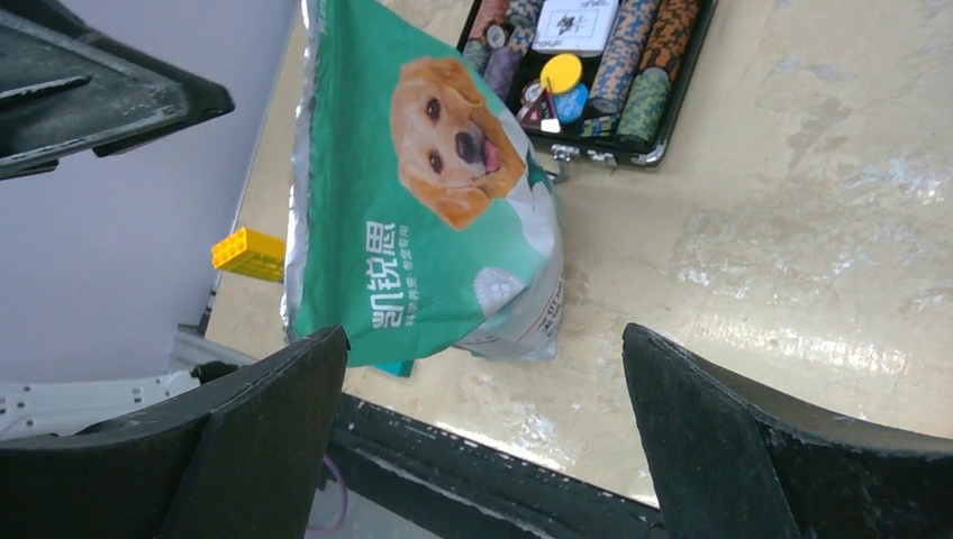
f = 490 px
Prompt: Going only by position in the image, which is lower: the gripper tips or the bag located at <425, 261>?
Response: The gripper tips.

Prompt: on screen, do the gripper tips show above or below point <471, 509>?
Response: Above.

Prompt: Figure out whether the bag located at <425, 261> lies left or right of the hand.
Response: Left.

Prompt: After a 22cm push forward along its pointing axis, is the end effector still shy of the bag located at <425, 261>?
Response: No.

